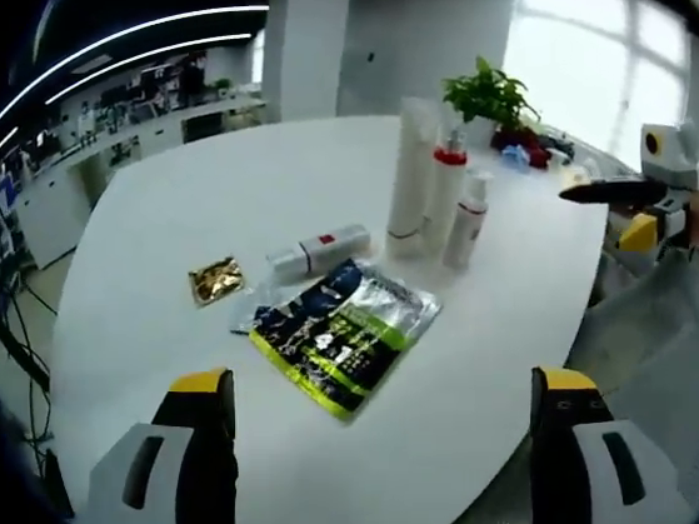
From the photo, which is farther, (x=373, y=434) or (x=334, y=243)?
(x=334, y=243)

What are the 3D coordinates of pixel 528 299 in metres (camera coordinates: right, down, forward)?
(0.218, 0.047, 0.269)

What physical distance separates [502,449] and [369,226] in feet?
1.046

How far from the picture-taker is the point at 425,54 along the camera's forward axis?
2.020 meters

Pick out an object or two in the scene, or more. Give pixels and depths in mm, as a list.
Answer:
- tall white tube [408,176]: 253 mm
- foil sachet [341,334]: 230 mm
- white table [198,200]: 431 mm
- silver tube [318,251]: 285 mm
- red-capped bottle [440,195]: 290 mm
- small white bottle [464,221]: 269 mm

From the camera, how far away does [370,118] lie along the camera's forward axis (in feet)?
3.848

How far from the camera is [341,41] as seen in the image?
2.128 metres

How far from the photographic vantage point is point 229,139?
80.1 centimetres

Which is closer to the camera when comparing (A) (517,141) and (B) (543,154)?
(B) (543,154)

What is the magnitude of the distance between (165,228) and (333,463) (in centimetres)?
41.1

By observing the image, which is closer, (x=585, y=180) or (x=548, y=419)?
(x=548, y=419)

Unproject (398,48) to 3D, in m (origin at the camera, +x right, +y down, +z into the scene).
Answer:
(0.472, -2.369, 2.190)

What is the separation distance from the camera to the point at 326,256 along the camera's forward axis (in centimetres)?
29.1

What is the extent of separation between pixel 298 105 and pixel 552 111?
2.423m

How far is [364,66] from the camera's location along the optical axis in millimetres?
2631

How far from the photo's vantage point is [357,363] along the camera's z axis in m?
0.209

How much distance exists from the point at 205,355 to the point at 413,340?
19.2 cm

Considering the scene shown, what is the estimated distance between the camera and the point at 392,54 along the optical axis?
2.288 meters
